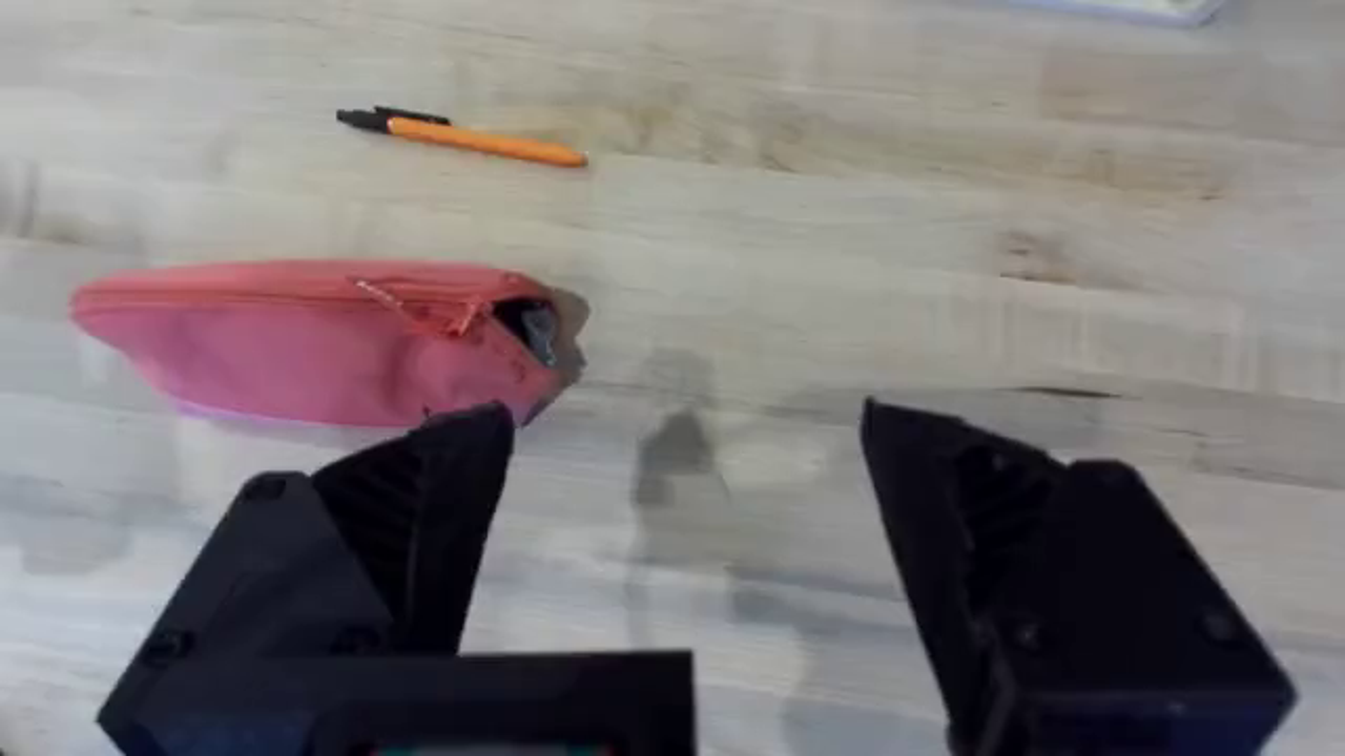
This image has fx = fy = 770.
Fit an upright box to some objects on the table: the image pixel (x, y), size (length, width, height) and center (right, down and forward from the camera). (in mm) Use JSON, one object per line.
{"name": "pink pencil case", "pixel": [375, 343], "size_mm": [215, 73, 91], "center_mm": [-166, -13, 391]}

